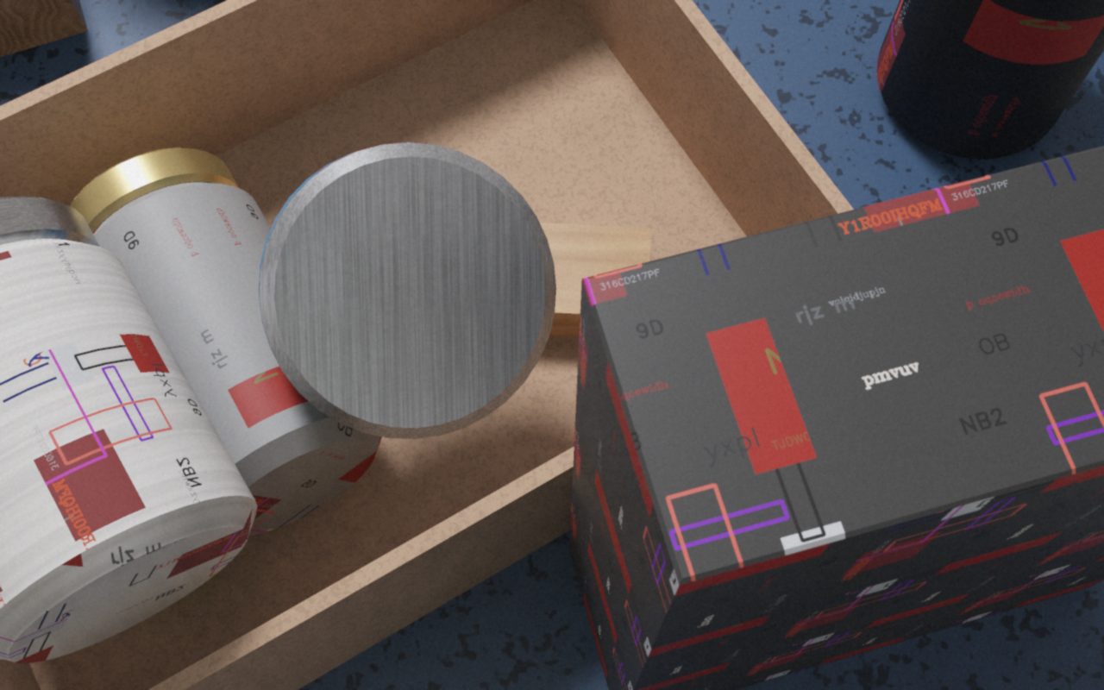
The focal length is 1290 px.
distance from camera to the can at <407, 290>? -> Roughly 36.3cm.
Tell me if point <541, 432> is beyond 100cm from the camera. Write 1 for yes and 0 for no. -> 0
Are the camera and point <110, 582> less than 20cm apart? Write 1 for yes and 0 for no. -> 0
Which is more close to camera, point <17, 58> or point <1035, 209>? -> Point <1035, 209>.
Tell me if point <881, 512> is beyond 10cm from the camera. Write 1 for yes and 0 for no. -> 1
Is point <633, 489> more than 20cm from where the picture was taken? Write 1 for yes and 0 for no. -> 1
